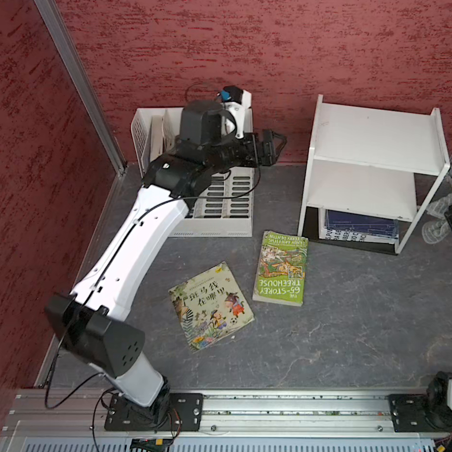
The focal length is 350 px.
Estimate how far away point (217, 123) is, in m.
0.542
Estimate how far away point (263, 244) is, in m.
0.987
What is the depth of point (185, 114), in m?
0.526
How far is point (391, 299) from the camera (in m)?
0.927
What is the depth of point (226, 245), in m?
1.027
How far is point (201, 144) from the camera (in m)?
0.537
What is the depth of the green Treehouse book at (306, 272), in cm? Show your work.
Actual size ≈ 19.2 cm
Opposite edges: (303, 306), (308, 239)
Size in the image = √((308 - 303)² + (306 - 239)²) = 67 px
Distance = focal length · actual size / size in the image = 350 · 19.2 / 67 = 100.3 cm
